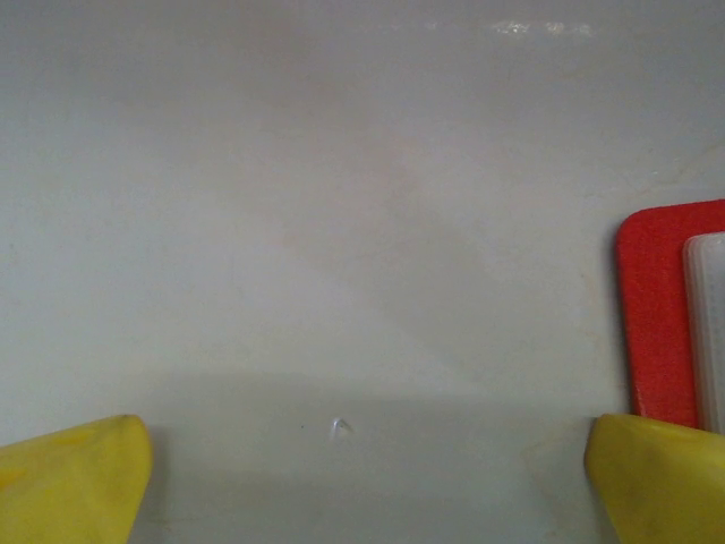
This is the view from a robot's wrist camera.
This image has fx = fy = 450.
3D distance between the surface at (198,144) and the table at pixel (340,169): 1.3 inches
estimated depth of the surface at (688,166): 3.5 inches
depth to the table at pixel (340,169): 3.8 inches
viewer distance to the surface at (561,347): 3.6 inches
